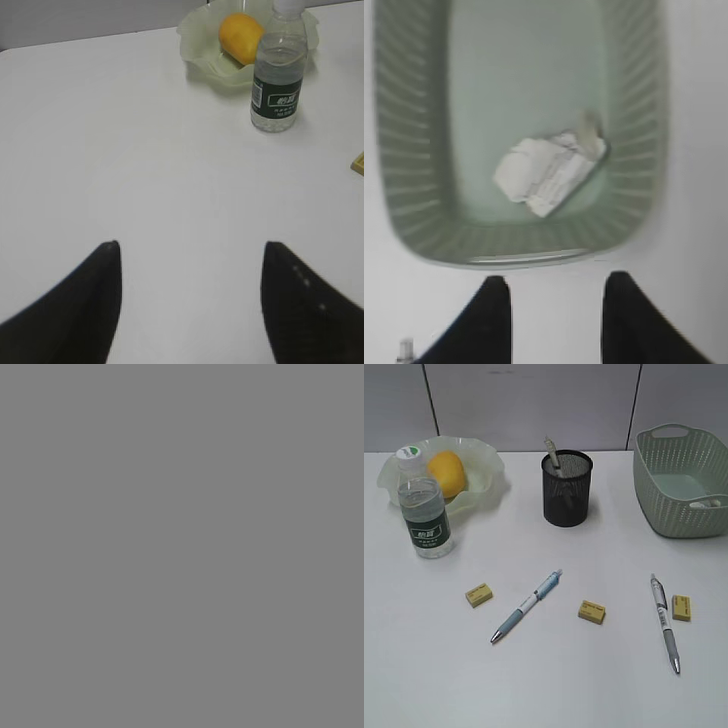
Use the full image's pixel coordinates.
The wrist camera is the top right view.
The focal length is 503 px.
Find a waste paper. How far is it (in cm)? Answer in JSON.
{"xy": [547, 169], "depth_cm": 34.0}
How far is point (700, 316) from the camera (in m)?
0.363
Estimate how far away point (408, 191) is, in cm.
29.3
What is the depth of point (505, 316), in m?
0.107
